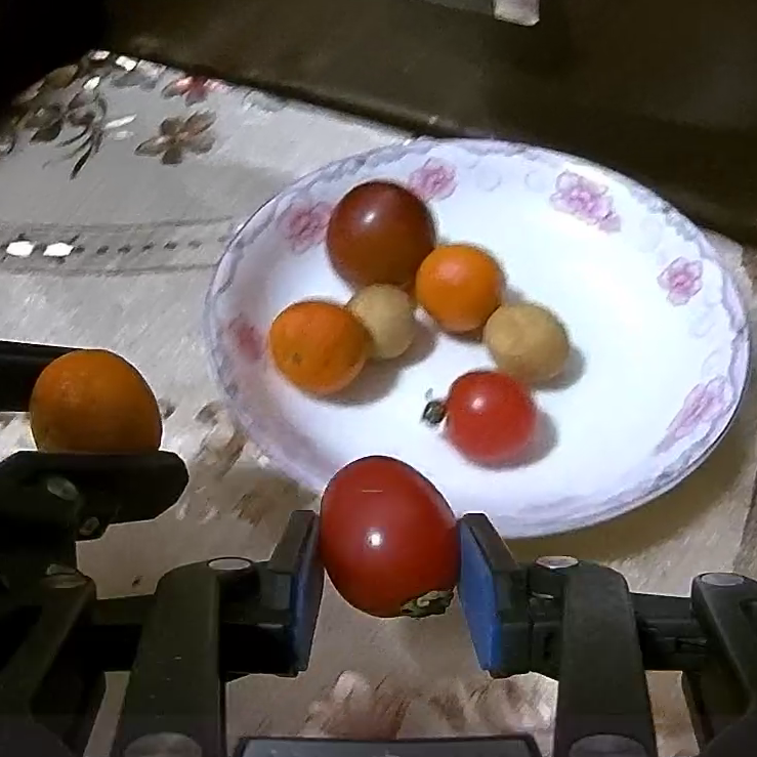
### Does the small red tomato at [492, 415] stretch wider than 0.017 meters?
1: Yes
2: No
1

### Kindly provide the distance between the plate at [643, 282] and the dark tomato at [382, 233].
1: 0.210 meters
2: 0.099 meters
2

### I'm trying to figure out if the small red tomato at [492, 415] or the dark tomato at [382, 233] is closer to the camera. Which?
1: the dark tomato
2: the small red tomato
2

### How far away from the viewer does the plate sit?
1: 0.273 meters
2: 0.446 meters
1

